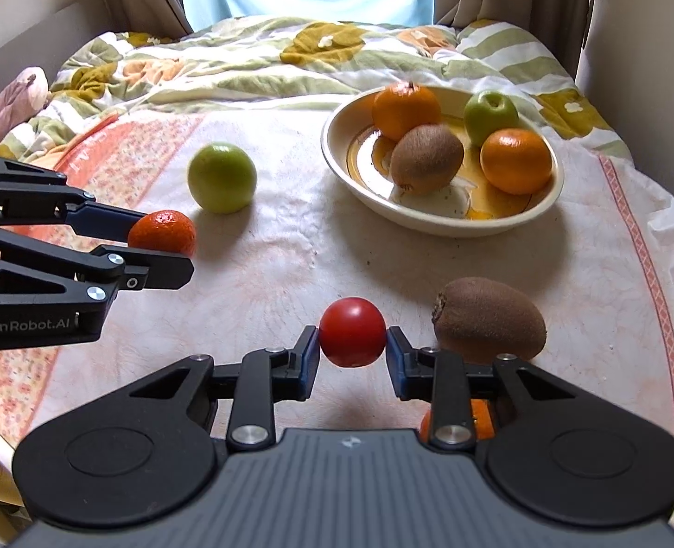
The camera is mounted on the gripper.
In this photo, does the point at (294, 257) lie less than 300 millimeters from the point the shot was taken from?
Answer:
Yes.
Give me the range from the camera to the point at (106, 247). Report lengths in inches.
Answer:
4.6 inches.
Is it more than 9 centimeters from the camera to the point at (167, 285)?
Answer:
Yes.
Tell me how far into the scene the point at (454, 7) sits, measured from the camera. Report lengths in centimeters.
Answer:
91.1 centimeters.
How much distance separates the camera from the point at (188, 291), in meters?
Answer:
0.220 meters.
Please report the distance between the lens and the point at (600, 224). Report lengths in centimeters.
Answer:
23.3 centimeters.
